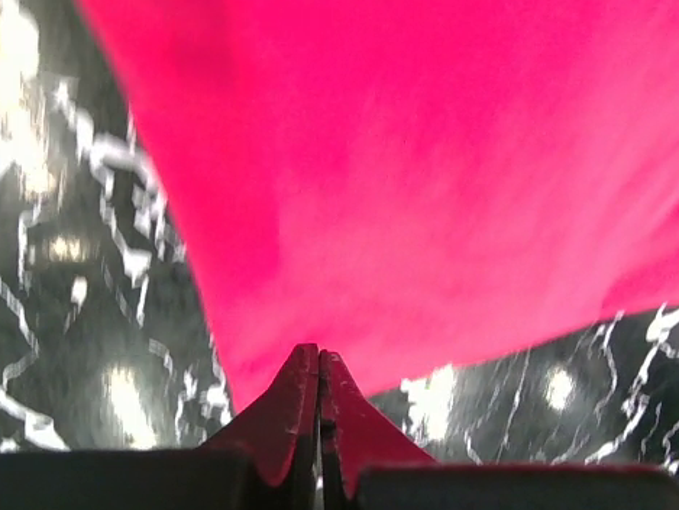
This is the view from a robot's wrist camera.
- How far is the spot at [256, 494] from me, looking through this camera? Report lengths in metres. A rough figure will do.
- 0.04 metres
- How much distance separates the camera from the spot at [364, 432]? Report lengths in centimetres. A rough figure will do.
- 9 centimetres
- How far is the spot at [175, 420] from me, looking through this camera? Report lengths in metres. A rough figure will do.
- 0.22 metres
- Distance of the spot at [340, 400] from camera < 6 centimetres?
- no
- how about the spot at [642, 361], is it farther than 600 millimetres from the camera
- no
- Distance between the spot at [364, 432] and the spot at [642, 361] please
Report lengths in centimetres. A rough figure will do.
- 26 centimetres
